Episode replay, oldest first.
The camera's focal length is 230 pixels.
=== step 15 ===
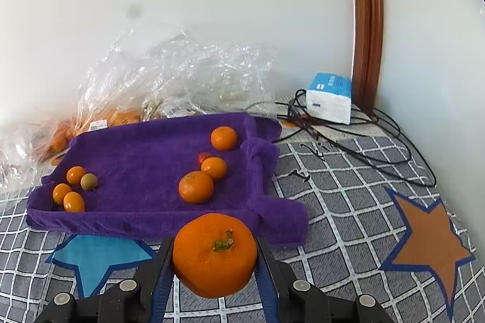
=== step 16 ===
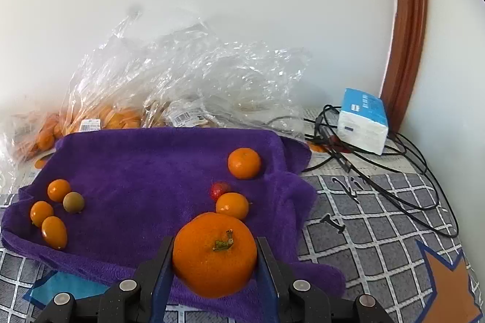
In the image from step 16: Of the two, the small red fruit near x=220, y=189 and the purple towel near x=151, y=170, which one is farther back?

The purple towel

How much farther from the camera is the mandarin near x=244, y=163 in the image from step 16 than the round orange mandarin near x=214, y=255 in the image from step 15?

164 mm

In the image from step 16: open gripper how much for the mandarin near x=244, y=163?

40 mm

